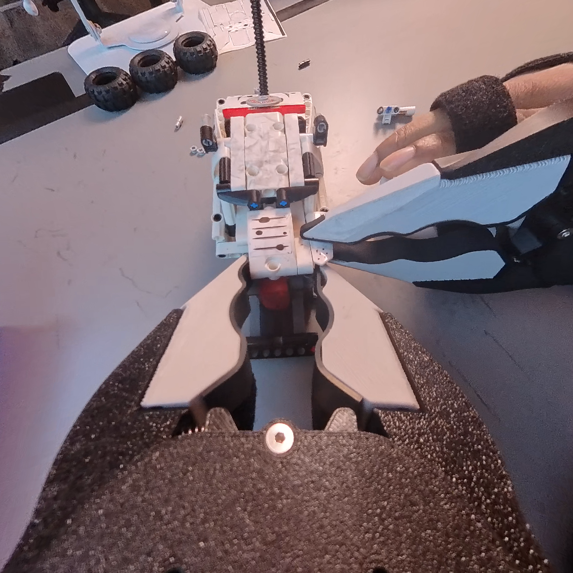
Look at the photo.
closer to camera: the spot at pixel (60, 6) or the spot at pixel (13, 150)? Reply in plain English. The spot at pixel (13, 150) is nearer the lens.
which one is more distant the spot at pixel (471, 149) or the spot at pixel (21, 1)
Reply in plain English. I think the spot at pixel (21, 1).
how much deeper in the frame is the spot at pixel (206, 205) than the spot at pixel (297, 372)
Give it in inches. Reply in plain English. Depth difference is 2.5 in.
